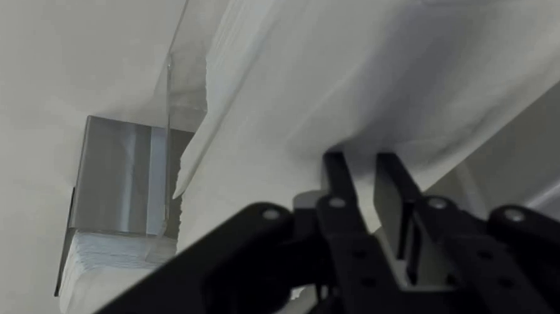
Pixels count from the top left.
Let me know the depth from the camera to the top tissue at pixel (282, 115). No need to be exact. 16 cm.
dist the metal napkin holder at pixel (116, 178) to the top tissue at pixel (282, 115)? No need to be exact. It comes to 27 cm.
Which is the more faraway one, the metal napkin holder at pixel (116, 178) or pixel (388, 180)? The metal napkin holder at pixel (116, 178) is further.
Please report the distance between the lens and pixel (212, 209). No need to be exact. The depth is 22 cm.
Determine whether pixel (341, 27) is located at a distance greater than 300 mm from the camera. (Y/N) N
